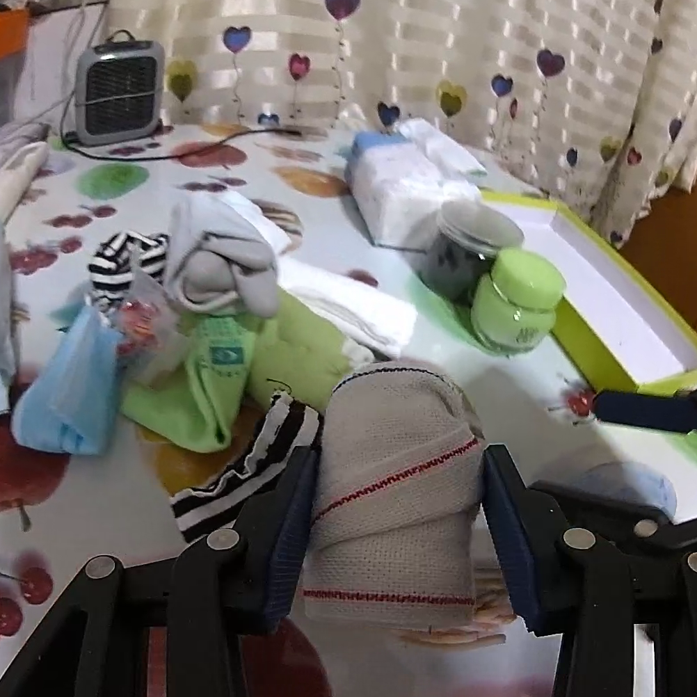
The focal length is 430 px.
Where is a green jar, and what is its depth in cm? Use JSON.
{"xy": [515, 301], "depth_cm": 27.1}
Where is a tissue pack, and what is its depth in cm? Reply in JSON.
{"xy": [399, 191], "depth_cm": 32.7}
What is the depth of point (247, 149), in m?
0.467
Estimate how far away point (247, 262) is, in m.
0.191
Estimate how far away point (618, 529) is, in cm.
11.4
